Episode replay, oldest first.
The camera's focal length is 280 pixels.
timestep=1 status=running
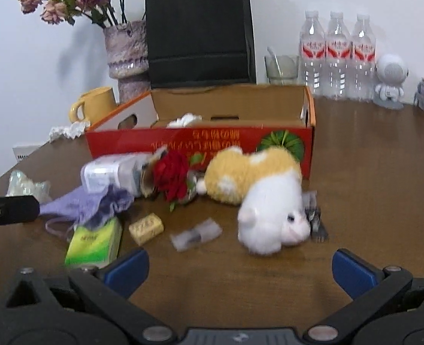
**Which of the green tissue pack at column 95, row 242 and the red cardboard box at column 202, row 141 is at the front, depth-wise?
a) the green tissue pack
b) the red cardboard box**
a

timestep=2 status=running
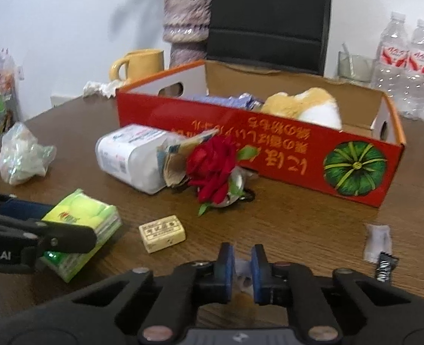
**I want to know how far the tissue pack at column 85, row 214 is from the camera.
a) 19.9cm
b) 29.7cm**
a

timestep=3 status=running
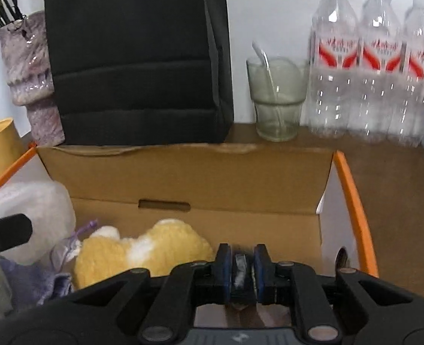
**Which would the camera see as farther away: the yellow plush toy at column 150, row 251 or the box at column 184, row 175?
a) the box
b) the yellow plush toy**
a

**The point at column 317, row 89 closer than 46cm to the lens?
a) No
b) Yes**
b

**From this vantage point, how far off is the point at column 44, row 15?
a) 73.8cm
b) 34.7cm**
b

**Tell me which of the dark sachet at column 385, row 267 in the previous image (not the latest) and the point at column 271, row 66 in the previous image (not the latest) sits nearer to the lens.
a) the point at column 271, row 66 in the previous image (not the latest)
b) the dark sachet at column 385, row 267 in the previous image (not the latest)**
b

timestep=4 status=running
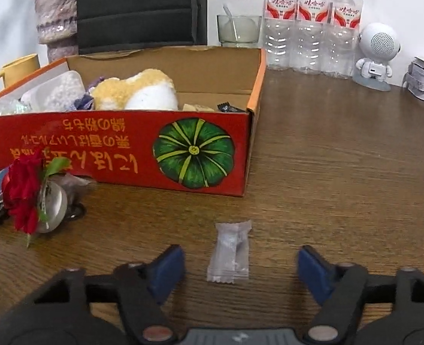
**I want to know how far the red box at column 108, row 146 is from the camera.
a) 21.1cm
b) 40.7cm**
a

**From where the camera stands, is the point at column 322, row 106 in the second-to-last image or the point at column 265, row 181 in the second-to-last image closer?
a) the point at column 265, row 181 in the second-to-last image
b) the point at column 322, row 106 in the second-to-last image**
a

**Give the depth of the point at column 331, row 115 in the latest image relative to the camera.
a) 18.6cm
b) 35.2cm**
b

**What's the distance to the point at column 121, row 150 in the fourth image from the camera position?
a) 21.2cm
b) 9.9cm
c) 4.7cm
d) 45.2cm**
a

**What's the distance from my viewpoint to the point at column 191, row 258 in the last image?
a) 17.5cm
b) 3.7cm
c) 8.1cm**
a

